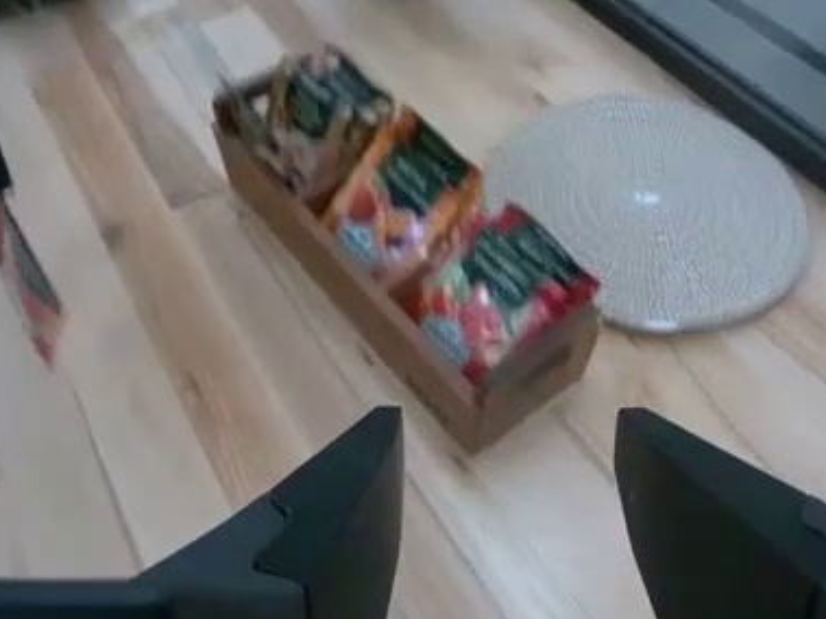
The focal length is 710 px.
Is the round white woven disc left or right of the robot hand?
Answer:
right
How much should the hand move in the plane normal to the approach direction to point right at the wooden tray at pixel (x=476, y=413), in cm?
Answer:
right by 0.5, then down by 9.6
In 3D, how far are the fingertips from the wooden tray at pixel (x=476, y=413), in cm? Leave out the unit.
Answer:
20.5
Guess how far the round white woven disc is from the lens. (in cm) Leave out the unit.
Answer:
44.0
